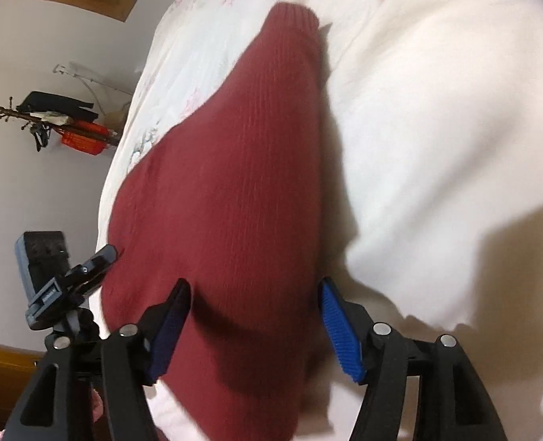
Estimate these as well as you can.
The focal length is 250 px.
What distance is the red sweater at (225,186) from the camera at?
about 0.133 m
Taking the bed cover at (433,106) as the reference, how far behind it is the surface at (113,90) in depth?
about 1.855 m
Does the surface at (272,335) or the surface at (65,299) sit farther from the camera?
the surface at (65,299)
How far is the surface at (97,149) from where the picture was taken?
about 1.749 m
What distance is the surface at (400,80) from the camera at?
about 0.119 m
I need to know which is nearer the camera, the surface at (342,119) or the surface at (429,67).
the surface at (429,67)
